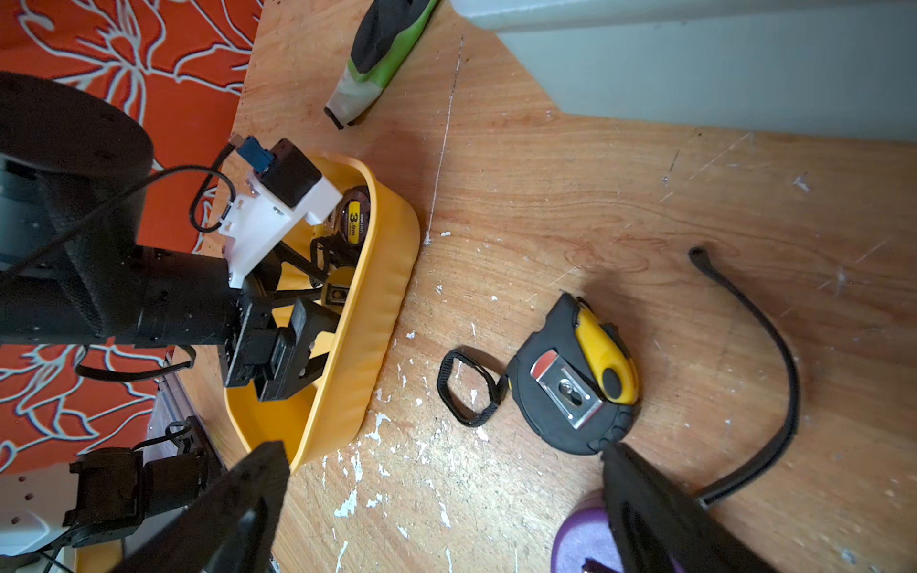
Teleop check — nudging the hand 44 cm forward, would it still be short of the tape measure near (x=355, y=218)? Write 1 for yes and 0 for no.
0
Tell me which way, left or right, the TCP should go for the tape measure near (x=355, y=218).
Left
